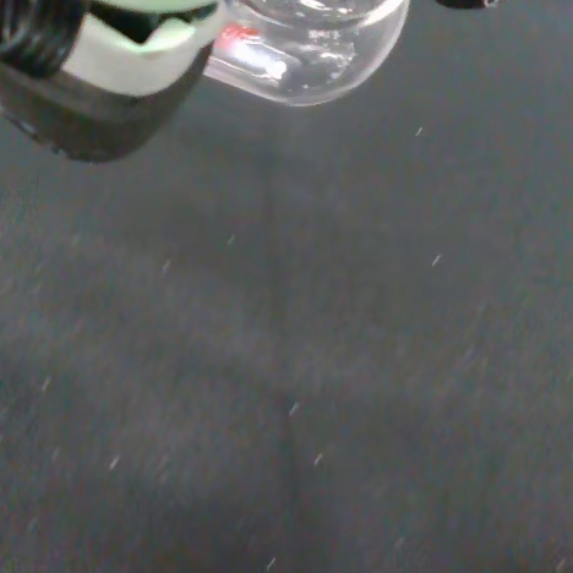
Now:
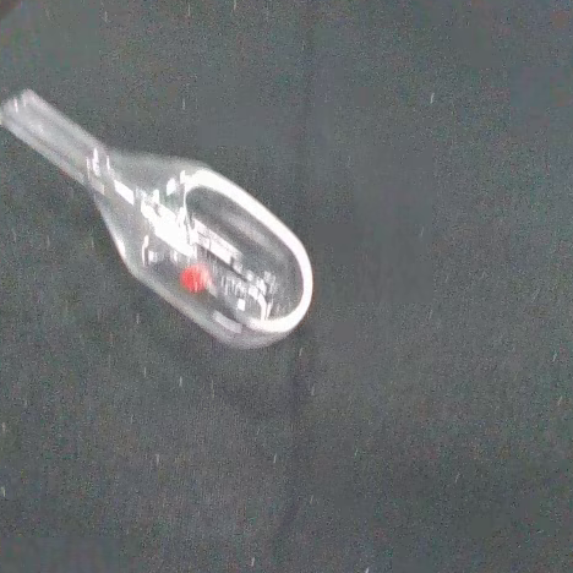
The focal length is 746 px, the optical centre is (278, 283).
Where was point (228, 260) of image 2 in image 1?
moved
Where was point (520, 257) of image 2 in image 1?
[565, 280]
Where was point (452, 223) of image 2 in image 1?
[469, 247]
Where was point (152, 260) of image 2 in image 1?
moved
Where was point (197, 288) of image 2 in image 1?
moved
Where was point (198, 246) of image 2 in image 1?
moved
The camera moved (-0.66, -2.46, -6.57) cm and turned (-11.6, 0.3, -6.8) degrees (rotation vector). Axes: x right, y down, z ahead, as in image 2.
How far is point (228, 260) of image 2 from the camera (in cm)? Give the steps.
Same point in image 1: it moved, so can't triangulate
Depth by eye ≈ 22.6 cm
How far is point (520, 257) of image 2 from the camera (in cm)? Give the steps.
Same point in image 1: (565, 280)
Lens distortion: small
With the camera's turn undone = (565, 280) rotated by (11.6, -0.3, 6.8) degrees = (573, 162)
Parallax in y = 162 − 257 = -95 px
Pixels from centre = 162 − 283 = -121 px
Depth = (focal length × move down − pixels from centre × move ahead) ÷ parallax = (746 × (-2.46) − (-121) × (-6.57)) ÷ (-95) = (-1835.16 − 794.97) ÷ (-95) = -2630.13 ÷ (-95) = 27.7 cm
